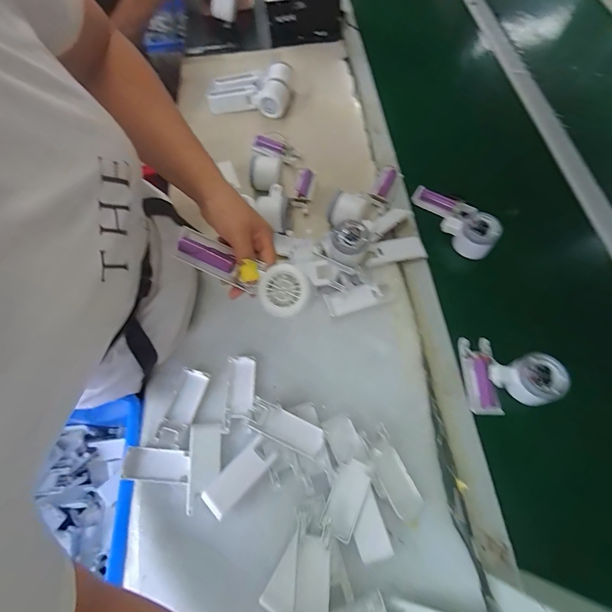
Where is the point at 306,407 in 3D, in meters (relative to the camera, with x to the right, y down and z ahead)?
(0.001, 0.138, 0.463)

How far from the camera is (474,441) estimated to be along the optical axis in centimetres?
44.8

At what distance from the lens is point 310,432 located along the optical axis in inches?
17.68

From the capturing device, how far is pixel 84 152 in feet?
0.746

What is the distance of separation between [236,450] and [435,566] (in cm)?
26.7

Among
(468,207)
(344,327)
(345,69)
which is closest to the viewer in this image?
(344,327)

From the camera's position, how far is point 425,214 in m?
0.635

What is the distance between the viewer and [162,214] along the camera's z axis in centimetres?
42.2

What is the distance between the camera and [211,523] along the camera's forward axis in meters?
0.412

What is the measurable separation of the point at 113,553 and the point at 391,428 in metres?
0.368

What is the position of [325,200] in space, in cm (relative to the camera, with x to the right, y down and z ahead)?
(3.6, -19.7, 63.9)

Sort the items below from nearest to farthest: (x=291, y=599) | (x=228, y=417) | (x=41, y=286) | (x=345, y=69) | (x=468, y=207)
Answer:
(x=41, y=286) < (x=291, y=599) < (x=228, y=417) < (x=468, y=207) < (x=345, y=69)

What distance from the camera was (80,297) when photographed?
0.223 metres

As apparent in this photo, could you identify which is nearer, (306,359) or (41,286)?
(41,286)

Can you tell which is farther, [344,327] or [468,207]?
[468,207]

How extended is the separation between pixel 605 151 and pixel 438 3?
614 millimetres

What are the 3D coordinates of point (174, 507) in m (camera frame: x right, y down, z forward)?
(-0.161, 0.248, 0.423)

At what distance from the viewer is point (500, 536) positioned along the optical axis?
40.2 cm

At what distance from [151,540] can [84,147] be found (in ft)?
1.394

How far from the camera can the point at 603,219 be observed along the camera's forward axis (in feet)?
2.020

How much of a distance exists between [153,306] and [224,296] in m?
0.153

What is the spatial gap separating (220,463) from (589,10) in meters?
1.389
